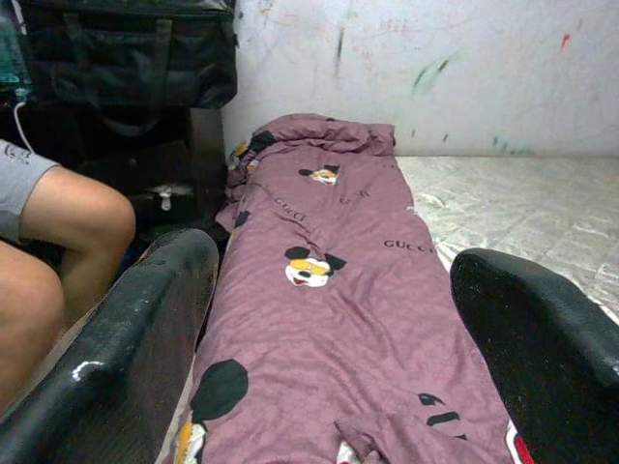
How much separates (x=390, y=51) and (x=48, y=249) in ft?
3.58

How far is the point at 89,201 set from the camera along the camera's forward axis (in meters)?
0.73

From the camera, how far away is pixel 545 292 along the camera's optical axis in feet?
0.23

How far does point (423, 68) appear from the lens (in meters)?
1.26

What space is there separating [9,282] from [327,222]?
579 millimetres

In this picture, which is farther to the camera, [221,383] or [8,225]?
[8,225]

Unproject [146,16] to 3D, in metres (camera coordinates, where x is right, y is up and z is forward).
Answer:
(-0.351, 0.456, 0.829)

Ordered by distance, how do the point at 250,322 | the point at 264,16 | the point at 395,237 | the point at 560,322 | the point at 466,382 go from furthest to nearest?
1. the point at 264,16
2. the point at 395,237
3. the point at 250,322
4. the point at 466,382
5. the point at 560,322

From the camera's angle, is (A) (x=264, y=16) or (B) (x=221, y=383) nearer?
(B) (x=221, y=383)

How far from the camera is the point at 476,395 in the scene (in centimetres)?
49.1

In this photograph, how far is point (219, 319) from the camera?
0.65 metres

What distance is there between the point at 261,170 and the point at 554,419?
1147mm

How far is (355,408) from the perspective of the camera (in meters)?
0.47

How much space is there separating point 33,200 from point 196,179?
0.41 m

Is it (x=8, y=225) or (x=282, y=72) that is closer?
(x=8, y=225)

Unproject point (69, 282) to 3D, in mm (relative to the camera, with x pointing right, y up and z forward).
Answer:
(-506, -109, 812)

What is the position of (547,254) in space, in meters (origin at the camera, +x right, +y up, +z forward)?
(0.504, -0.052, 0.824)

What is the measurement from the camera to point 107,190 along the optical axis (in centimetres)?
75.8

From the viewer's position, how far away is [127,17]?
32.58 inches

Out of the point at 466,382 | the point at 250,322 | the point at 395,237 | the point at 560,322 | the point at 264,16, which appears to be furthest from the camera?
the point at 264,16

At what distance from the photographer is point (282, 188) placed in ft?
3.41

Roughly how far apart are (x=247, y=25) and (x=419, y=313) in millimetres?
1021

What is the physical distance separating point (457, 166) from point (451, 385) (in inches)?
36.69
